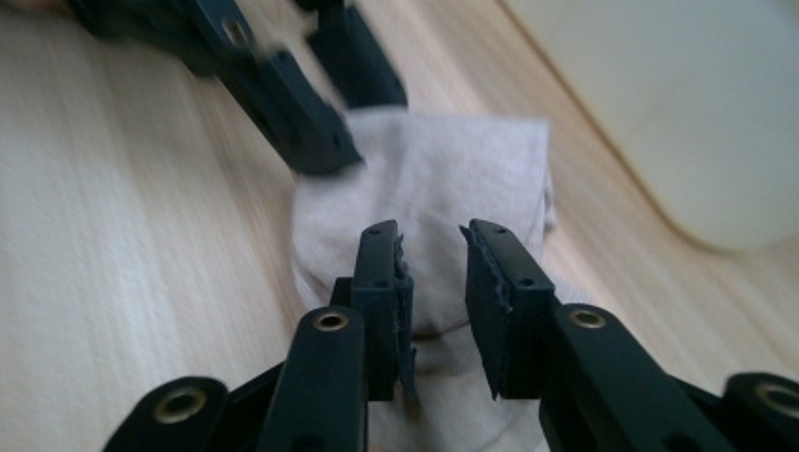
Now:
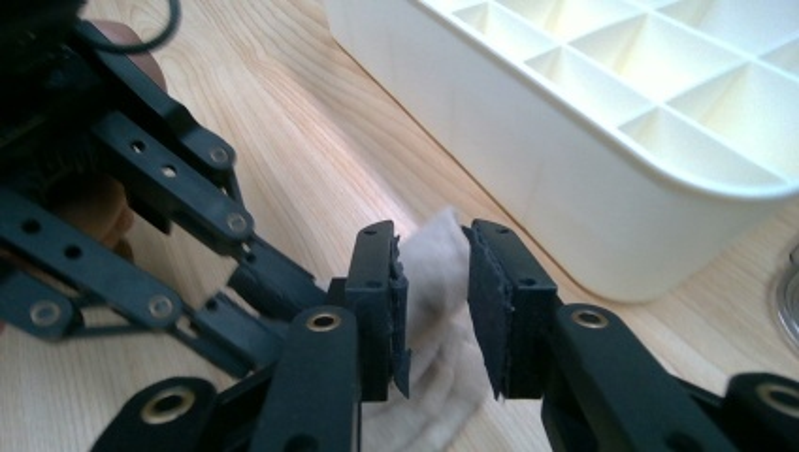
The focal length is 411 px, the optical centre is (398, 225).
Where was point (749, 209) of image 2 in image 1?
out of view
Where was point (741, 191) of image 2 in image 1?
out of view
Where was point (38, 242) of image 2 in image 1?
moved
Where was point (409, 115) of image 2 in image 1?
out of view
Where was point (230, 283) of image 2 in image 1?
moved
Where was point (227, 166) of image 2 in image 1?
moved
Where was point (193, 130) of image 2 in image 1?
moved
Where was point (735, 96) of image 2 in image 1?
out of view
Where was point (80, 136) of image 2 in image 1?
out of view
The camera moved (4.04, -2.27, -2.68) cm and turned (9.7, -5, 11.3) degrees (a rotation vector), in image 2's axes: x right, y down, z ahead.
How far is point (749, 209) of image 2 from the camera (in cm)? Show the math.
Same point in image 1: out of view, so can't triangulate
Estimated depth ≈ 11.0 cm
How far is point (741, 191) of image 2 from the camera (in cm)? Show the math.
Same point in image 1: out of view, so can't triangulate
Estimated depth ≈ 10.4 cm
